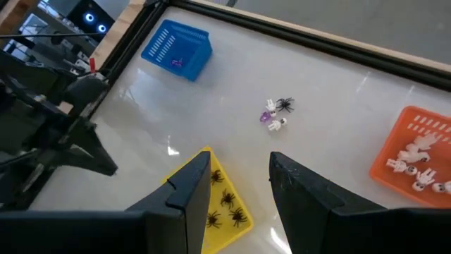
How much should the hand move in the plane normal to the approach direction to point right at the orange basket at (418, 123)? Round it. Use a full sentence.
In gripper coordinates, pointing the fingers straight at the orange basket at (418, 123) calls for a shift of 26 cm to the right and 5 cm down.
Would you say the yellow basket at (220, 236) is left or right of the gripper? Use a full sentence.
The side of the gripper that the yellow basket at (220, 236) is on is the left.
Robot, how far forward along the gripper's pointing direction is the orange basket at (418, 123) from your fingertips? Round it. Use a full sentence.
The approach-axis offset between the TCP and the orange basket at (418, 123) is 20 cm.
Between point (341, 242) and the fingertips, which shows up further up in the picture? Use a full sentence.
The fingertips are further up in the picture.
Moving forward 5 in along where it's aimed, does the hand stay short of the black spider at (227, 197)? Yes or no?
Yes
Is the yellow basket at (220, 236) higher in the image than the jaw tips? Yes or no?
No.
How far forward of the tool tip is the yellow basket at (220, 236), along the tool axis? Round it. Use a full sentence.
Along the tool axis, the yellow basket at (220, 236) sits beyond the tool tip by 21 cm.
